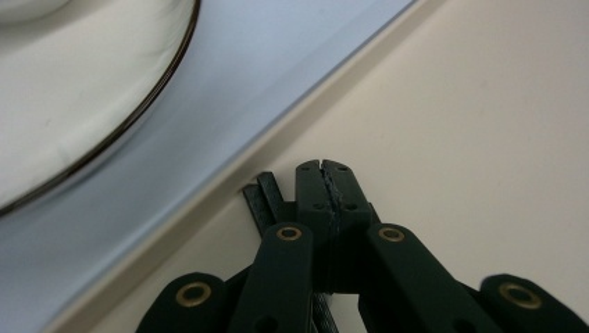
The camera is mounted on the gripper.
Operator: Pixel column 371, row 185 and pixel column 392, row 15: which of them is farther from the lens?
Robot: pixel column 392, row 15
Operator: Say which is nearer to the lens: pixel column 439, row 314 or pixel column 31, row 139.
Robot: pixel column 439, row 314
Operator: How far does the camera sit from pixel column 235, row 239?
Robot: roughly 109 mm
